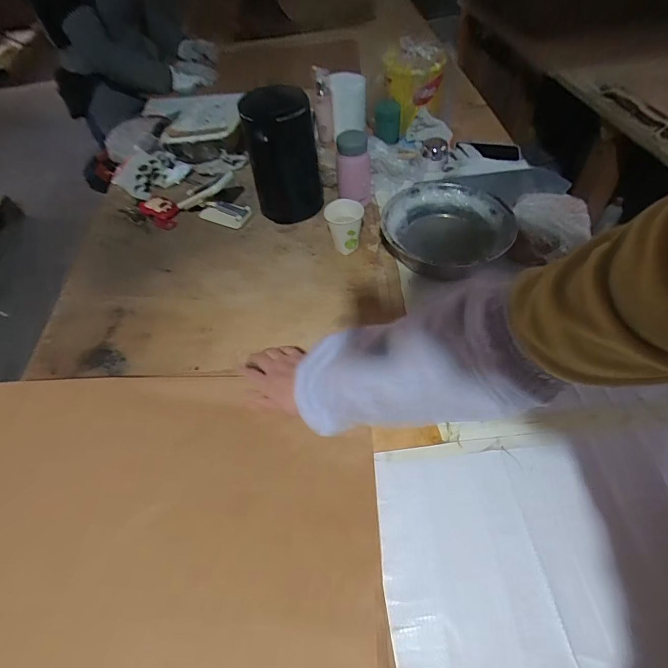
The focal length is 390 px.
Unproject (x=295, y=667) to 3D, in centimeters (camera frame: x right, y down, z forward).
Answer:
(-3.6, 30.5, 35.4)

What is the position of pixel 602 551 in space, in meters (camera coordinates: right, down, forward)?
(0.307, 0.250, 0.444)

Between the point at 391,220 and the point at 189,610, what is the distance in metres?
0.664

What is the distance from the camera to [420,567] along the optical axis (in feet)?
1.469

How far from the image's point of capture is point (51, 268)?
170.5 cm

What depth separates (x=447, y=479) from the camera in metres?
0.498

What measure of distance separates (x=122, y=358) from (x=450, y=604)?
0.601 meters

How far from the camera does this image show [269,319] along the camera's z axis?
682 millimetres

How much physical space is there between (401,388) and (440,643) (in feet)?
0.892

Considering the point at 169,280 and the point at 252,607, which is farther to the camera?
the point at 169,280

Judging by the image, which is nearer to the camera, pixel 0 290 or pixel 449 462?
pixel 449 462

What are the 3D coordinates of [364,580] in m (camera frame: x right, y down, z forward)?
(0.032, 0.256, 0.402)

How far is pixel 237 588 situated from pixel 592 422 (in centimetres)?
48.6

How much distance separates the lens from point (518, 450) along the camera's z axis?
0.509m

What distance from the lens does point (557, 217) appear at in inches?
28.58

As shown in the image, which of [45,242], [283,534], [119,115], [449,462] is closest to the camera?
[283,534]

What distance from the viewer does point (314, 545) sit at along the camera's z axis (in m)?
0.429

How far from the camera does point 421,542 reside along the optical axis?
0.463 meters

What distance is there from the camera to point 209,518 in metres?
0.466

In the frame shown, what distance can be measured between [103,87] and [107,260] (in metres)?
0.857

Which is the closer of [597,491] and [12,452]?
[597,491]

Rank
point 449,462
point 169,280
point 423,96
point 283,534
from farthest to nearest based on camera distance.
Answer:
1. point 423,96
2. point 169,280
3. point 449,462
4. point 283,534

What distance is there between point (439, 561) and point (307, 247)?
0.591 m
